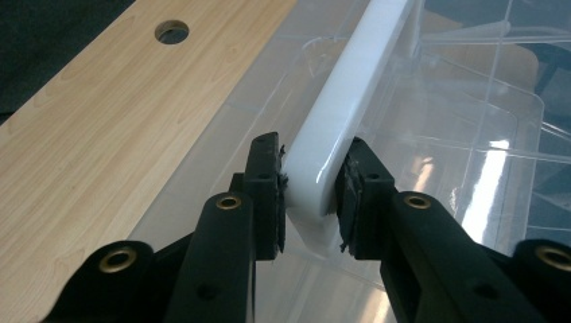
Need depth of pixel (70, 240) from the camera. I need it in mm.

roughly 304 mm

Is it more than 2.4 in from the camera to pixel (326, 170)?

yep

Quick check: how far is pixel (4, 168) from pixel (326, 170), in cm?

roughly 40.8 cm

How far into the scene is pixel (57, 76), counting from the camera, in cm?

roughly 38.4 cm

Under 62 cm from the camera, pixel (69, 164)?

yep

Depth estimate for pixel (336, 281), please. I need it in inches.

roughly 12.0 in

